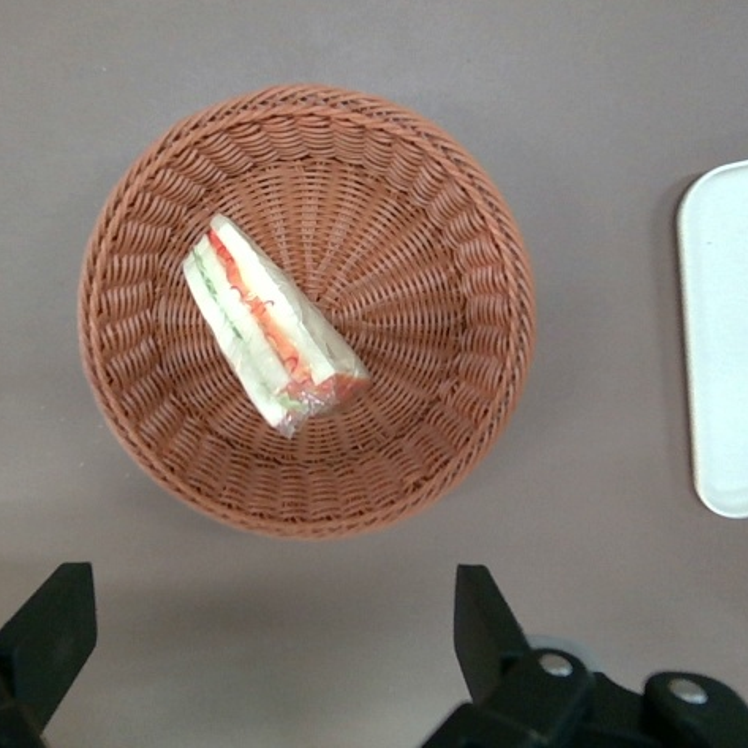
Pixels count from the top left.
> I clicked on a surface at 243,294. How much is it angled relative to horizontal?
41°
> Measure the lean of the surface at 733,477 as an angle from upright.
89°
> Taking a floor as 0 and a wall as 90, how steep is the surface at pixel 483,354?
63°
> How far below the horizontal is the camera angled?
76°
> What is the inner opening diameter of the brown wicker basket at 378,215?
11 in
